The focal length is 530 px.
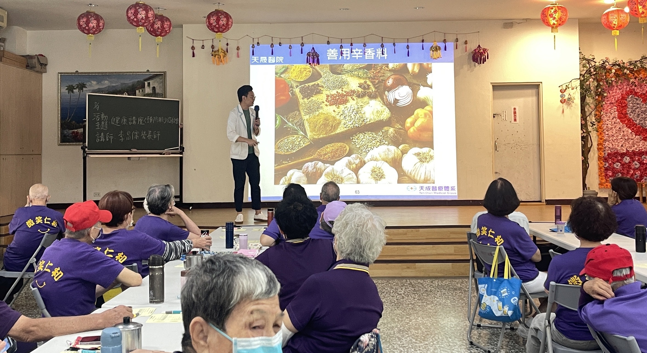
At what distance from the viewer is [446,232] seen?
5762 millimetres

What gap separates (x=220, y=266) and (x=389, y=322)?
3.12 meters

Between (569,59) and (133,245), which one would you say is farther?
(569,59)

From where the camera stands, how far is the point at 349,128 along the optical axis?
27.3ft

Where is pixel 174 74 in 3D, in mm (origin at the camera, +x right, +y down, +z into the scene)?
(-2421, -1647, 8625)

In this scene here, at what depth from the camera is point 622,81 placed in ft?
27.8

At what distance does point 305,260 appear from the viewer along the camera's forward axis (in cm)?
235

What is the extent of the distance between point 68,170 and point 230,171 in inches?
108

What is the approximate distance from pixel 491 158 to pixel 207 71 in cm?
461

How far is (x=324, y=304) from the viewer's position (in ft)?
5.91

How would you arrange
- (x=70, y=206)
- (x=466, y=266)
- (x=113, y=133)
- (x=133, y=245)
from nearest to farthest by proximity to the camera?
1. (x=70, y=206)
2. (x=133, y=245)
3. (x=466, y=266)
4. (x=113, y=133)

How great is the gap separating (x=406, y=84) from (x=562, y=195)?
297 centimetres

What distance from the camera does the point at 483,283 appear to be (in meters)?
3.06

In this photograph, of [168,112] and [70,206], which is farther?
[168,112]

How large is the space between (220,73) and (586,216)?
665 cm

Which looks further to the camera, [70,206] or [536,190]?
[536,190]

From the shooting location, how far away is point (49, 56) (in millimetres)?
8586

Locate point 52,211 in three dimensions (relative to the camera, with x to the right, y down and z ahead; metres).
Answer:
(-2.10, 0.27, 4.13)

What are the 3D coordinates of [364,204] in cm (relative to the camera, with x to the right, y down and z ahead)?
(18, 13, 236)

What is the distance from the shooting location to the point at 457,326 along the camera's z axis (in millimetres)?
3830

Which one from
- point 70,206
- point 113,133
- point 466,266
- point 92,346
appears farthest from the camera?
point 113,133

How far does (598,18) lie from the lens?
27.0 ft

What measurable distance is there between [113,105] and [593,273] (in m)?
7.14
